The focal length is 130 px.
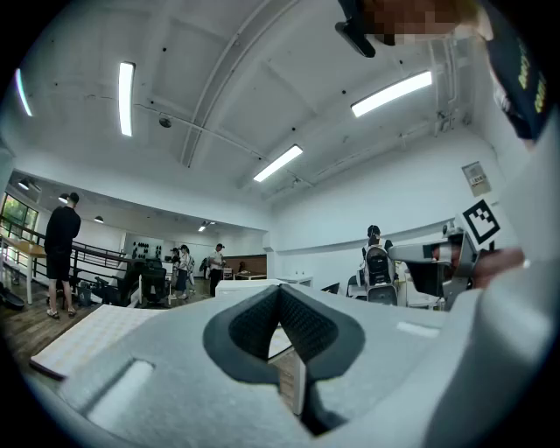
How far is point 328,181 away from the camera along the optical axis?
125.10 inches

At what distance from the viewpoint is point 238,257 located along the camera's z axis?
18.000 feet

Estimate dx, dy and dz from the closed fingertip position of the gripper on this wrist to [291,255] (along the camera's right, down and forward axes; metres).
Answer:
(0.379, 0.981, 3.616)

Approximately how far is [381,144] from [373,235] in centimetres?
200.6

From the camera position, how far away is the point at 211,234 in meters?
5.343

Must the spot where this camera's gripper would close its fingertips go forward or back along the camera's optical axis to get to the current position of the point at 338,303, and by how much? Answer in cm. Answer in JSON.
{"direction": "back", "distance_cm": 4.1}

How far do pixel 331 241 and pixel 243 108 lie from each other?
3.167 metres

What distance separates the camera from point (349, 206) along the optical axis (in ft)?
8.779

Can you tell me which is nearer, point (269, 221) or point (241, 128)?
point (241, 128)

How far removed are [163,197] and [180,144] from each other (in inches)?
49.88

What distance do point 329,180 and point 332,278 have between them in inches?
93.60

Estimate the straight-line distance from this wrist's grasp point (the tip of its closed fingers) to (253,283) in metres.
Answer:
0.773

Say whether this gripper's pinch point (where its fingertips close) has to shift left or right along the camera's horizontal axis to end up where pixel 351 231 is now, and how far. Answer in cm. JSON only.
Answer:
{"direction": "right", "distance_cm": 152.1}

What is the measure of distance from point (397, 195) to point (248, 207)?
3738 mm

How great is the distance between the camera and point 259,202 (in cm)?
429.3

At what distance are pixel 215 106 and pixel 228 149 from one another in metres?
1.049

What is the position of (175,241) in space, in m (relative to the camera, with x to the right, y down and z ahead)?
(-3.939, 0.799, 4.277)

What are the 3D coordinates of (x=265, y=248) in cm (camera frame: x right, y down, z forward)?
(-42.7, 95.3, 429.8)

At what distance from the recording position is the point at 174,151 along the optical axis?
8.248 feet

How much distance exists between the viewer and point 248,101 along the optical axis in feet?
5.641

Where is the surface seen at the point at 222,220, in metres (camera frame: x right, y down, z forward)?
(-1.468, 0.018, 3.324)

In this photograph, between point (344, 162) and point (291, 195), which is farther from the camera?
point (291, 195)

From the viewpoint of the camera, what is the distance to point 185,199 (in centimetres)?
273.5

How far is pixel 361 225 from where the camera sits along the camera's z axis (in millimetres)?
2415

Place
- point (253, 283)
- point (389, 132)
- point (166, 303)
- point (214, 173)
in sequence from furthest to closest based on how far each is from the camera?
1. point (214, 173)
2. point (166, 303)
3. point (389, 132)
4. point (253, 283)

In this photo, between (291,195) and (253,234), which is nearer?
(291,195)

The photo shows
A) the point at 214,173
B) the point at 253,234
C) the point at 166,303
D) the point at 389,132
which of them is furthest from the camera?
the point at 253,234
